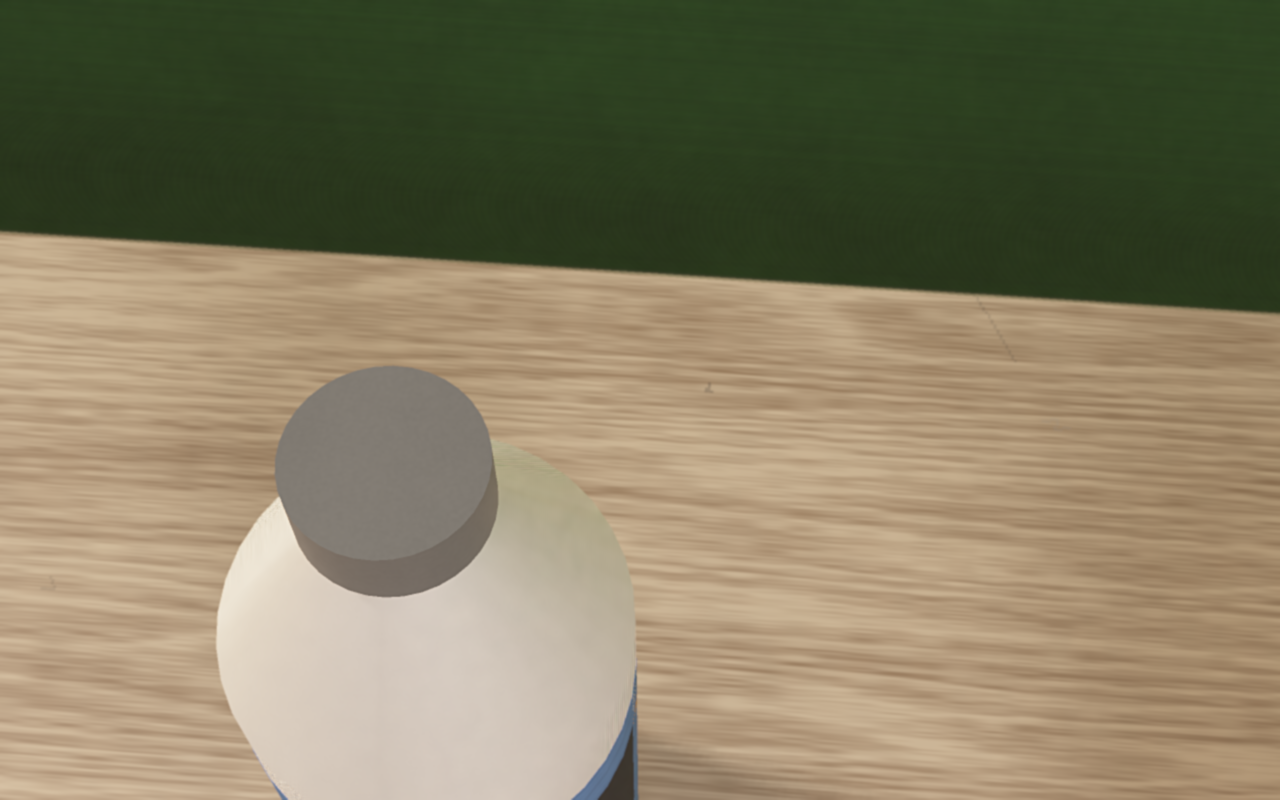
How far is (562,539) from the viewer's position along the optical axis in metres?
0.300

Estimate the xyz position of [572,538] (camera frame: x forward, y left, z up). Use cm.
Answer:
(30.4, 1.1, -2.2)

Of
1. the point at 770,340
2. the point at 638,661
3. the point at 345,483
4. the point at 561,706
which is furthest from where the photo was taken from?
the point at 770,340

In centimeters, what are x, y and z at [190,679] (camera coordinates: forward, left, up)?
(45.0, 10.6, -6.6)

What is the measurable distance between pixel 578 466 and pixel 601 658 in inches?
6.86

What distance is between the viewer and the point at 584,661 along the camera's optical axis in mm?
300

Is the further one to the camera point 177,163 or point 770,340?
point 177,163

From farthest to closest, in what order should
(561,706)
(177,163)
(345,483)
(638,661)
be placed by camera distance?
(177,163) > (638,661) > (561,706) > (345,483)

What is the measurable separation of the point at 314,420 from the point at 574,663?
0.201ft

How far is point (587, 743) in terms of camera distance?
0.304 meters

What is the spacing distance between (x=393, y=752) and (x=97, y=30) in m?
0.503

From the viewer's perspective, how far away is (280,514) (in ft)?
0.997

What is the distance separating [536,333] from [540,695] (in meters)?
0.210

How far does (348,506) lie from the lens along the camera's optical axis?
26.0 centimetres

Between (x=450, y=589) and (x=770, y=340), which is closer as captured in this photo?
(x=450, y=589)

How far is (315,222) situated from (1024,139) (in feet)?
0.999

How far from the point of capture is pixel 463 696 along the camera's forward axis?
0.939ft

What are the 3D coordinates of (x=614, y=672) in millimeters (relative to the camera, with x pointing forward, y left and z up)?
(307, 4, -44)

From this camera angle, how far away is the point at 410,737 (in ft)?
0.947

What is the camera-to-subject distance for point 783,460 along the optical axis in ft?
1.564

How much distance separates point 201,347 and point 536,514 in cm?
22.1

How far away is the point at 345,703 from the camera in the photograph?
28.7 centimetres

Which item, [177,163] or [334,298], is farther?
[177,163]
